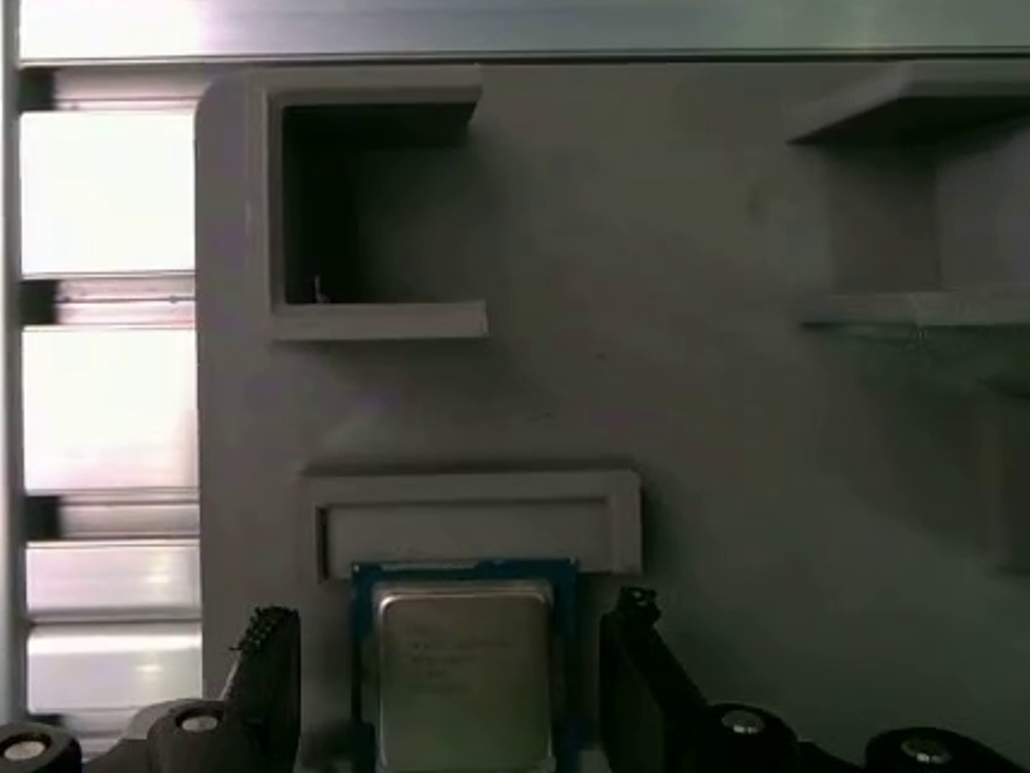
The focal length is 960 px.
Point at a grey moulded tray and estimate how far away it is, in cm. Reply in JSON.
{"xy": [978, 181], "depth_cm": 16.0}
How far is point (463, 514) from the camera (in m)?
0.162
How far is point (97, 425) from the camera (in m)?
0.178
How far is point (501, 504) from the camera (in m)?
0.162
